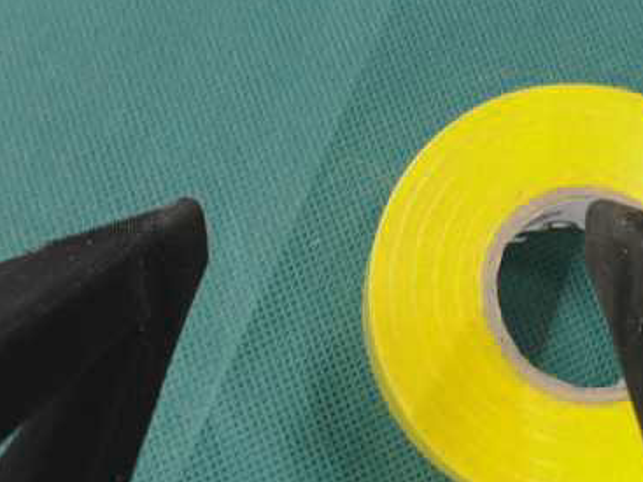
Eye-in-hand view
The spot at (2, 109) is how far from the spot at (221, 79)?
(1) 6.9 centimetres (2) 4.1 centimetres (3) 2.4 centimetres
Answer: (2) 4.1 centimetres
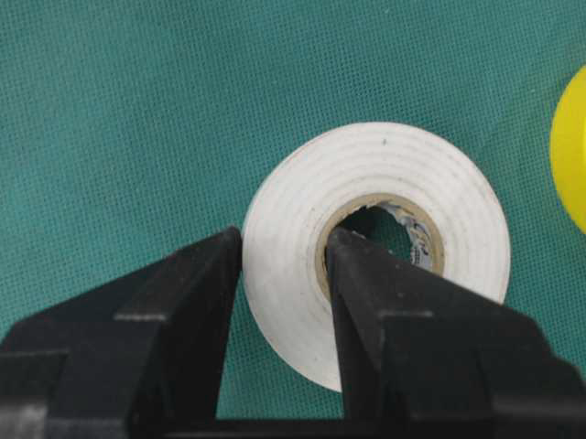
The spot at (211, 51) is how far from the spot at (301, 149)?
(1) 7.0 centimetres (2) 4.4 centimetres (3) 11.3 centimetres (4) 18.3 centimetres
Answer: (2) 4.4 centimetres
